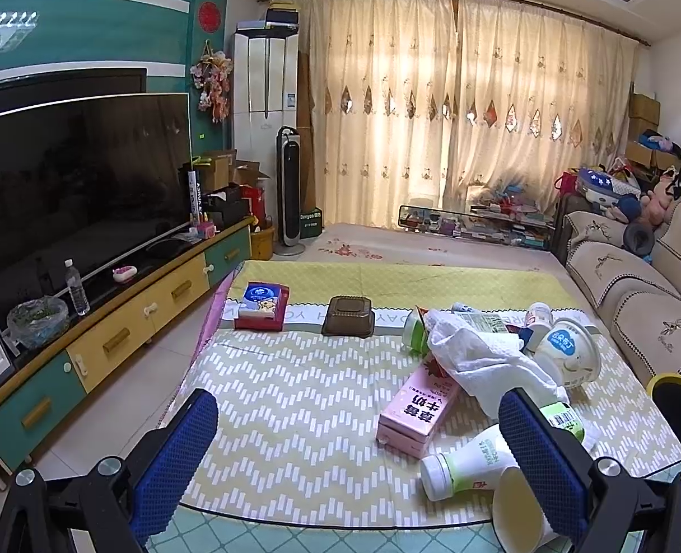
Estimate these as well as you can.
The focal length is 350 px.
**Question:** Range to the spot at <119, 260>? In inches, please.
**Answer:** 60in

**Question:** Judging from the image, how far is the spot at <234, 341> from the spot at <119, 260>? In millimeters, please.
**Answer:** 1490mm

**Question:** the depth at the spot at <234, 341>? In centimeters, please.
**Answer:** 44cm

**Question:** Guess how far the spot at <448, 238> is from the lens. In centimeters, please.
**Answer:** 253cm

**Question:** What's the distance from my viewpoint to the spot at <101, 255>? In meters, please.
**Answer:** 1.42m

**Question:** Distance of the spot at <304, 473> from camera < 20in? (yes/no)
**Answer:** yes

